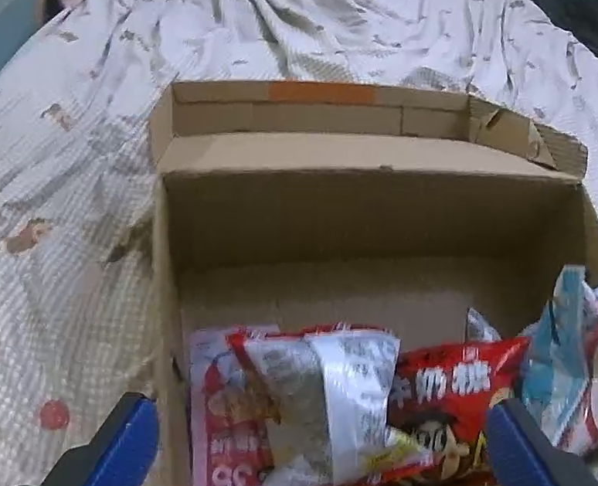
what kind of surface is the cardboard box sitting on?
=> a light patterned cloth or sheet
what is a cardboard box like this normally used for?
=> storing or shipping things
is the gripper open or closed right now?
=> it's open
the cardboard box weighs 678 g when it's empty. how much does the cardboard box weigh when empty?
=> the cardboard box weighs 678 g when it's empty.
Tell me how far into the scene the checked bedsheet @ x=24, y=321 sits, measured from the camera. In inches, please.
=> 12.3 inches
